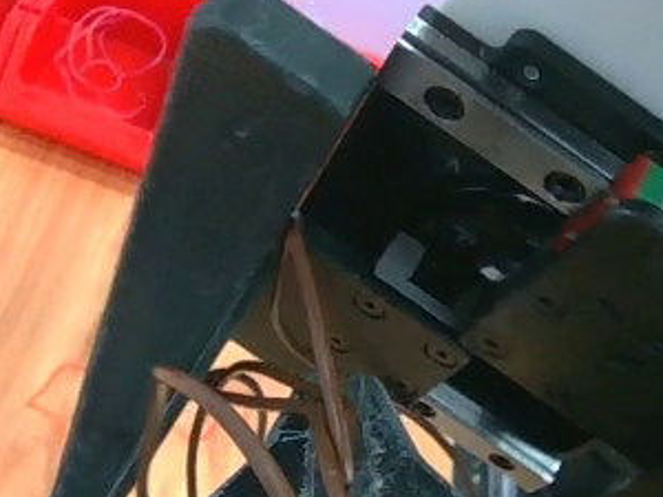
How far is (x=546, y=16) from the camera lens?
0.129 metres

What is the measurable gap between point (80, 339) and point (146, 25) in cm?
30.1

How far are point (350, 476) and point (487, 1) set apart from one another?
6.8 centimetres

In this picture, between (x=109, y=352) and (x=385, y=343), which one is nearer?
(x=109, y=352)

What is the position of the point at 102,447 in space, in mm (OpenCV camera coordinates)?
(-35, 30, 145)

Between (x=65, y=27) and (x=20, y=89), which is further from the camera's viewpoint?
(x=65, y=27)

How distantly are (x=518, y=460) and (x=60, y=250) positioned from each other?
51.8 cm

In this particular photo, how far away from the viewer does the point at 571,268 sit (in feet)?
0.427

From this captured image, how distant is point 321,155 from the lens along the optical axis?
0.378 ft

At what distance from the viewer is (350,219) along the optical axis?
15.4 centimetres

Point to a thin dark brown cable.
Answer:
(281, 480)

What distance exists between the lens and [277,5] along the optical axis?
0.115 metres

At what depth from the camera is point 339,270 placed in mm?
155

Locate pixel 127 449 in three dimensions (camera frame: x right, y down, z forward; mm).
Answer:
(-31, 31, 145)

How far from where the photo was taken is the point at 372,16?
791 mm

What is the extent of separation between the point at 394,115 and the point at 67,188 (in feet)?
1.917

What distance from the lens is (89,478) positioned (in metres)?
0.147

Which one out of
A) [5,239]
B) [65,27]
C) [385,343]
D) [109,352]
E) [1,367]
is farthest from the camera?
[65,27]
